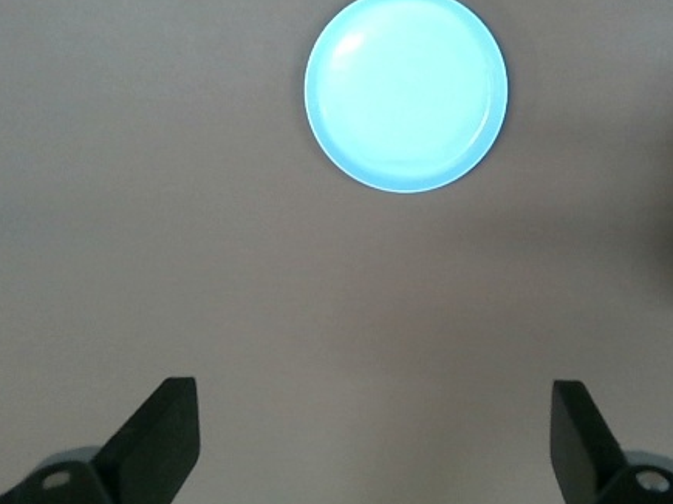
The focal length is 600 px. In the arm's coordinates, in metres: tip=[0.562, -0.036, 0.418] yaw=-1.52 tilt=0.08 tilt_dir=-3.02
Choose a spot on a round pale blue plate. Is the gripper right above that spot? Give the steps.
Round pale blue plate: at (404, 81)
Where the gripper would land: (398, 183)
Offset right in the picture ≈ 0.008 m
Offset up in the picture ≈ 0.096 m
Picture right, in the arm's axes = (cos(yaw), sin(yaw)) = (cos(-1.52), sin(-1.52)) = (0.051, -0.999)
Picture up, in the arm's axes = (-sin(yaw), cos(yaw)) = (0.999, 0.051)
Move = offset right × picture right + offset up × picture up = 0.008 × (0.051, -0.999) + 0.096 × (0.999, 0.051) = (0.096, -0.003) m
Target = tip + move = (0.562, -0.036) + (0.096, -0.003) = (0.658, -0.039) m
Length of the move = √(0.096² + (-0.003)²) = 0.096 m
Lined up (within 0.02 m)? 0.096 ≥ 0.02, so no
